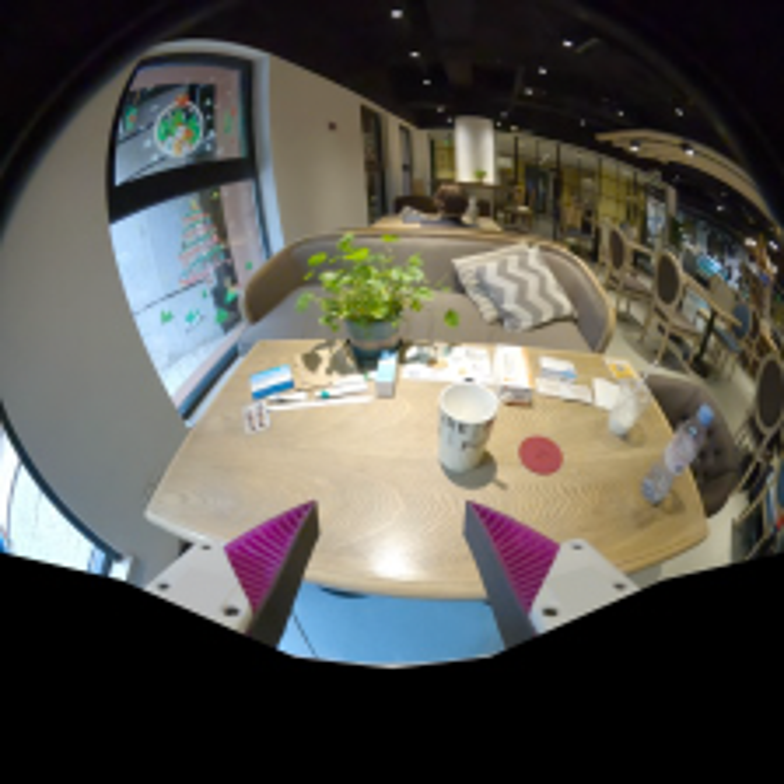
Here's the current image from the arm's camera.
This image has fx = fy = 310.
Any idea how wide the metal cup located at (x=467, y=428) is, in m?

Close to 0.078 m.

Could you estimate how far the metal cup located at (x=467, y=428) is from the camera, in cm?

It's about 42.5 cm away.

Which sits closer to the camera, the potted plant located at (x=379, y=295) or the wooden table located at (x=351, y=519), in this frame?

The nearer one is the wooden table.

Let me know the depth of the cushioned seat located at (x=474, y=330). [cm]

Close to 129.8 cm.

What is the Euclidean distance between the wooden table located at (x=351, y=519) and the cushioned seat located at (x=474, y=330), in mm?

~1059 mm

